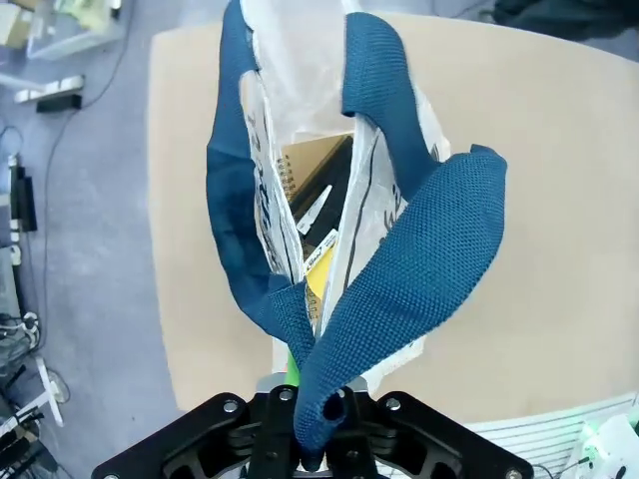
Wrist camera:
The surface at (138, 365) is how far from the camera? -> Around 1493 mm
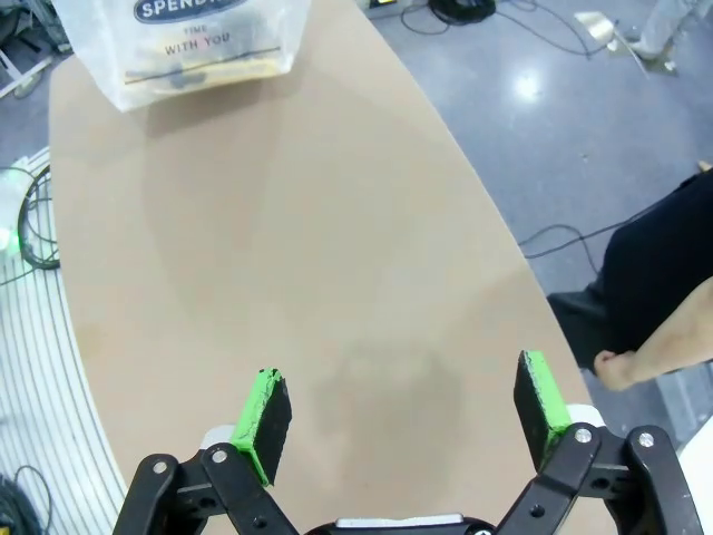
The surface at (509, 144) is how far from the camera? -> Around 1485 mm
